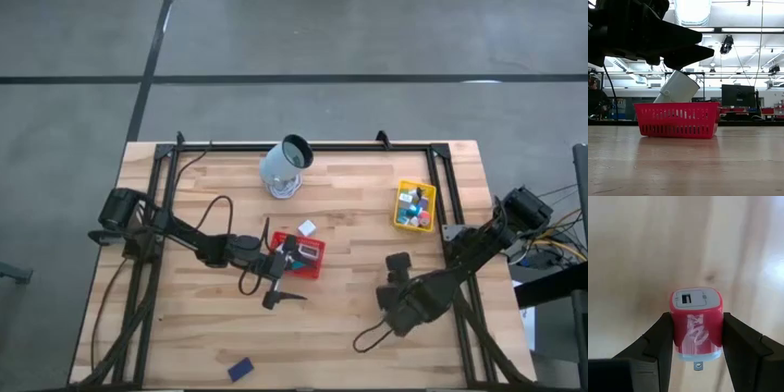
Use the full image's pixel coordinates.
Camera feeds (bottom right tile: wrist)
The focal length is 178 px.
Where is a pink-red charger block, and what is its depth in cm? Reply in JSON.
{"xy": [695, 324], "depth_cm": 9.1}
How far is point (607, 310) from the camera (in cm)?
10.9
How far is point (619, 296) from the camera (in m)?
0.110
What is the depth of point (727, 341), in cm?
9.0
